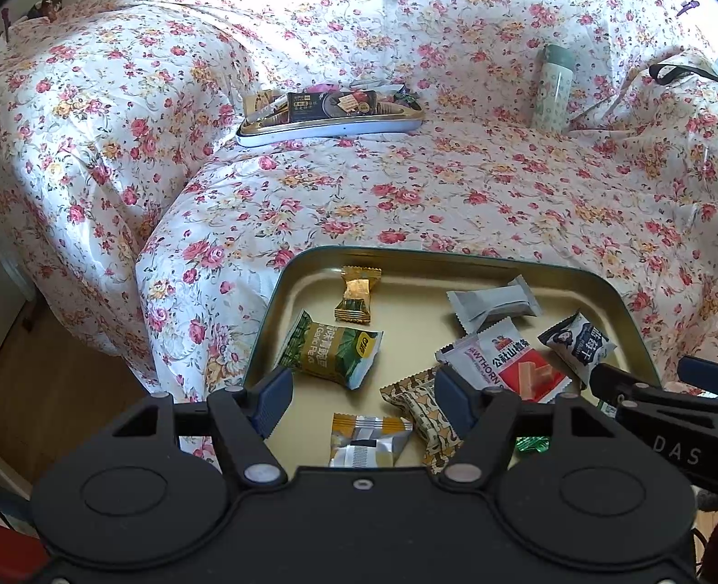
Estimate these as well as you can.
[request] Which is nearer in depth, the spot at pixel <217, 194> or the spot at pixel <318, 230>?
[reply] Depth-wise, of the spot at pixel <217, 194> and the spot at pixel <318, 230>, the nearer is the spot at pixel <318, 230>.
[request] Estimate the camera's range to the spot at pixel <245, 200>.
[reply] The distance from the camera to the spot at pixel <245, 200> comes out to 38.3 centimetres.
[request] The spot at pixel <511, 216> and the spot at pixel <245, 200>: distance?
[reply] From the spot at pixel <511, 216> to the spot at pixel <245, 200> it is 30.6 centimetres.
